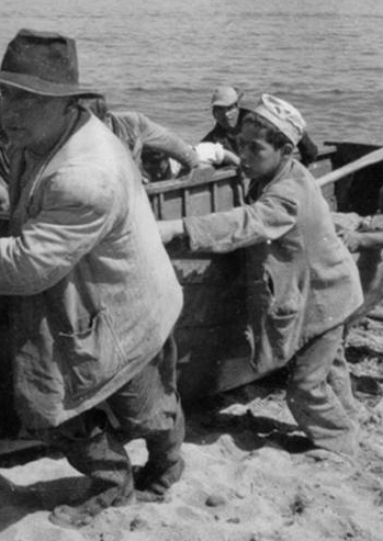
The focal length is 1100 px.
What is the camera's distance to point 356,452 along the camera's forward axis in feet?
18.1

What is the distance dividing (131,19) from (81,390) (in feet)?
189

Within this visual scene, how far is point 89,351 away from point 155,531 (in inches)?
35.7

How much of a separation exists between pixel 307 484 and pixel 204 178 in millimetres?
2194

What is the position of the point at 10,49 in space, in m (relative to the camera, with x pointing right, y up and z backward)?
(-0.69, 0.84, -4.12)

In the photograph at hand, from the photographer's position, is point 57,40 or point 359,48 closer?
point 57,40

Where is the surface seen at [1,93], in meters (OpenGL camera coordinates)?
(-0.72, 0.67, -4.10)

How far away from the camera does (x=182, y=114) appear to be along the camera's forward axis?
2613 centimetres

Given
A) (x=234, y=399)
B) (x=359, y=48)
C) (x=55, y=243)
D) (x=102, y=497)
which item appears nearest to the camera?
(x=55, y=243)

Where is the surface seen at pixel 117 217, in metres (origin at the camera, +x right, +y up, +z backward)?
(-0.28, 0.20, -4.12)

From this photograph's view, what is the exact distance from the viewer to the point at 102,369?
13.9 ft

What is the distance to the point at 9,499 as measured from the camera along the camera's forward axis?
482 centimetres

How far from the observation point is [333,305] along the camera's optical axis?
5.29 meters

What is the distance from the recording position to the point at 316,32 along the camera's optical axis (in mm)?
52384

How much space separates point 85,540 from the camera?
4.52 m

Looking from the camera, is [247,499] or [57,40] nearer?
[57,40]

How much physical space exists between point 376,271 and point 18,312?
291 centimetres

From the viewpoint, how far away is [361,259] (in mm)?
6426

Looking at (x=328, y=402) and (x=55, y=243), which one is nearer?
(x=55, y=243)

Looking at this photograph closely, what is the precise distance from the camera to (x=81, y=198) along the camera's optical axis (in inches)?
156

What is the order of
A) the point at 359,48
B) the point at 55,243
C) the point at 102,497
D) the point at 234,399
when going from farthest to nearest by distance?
the point at 359,48
the point at 234,399
the point at 102,497
the point at 55,243

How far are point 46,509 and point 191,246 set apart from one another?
4.26 feet

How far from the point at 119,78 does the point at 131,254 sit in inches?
1140
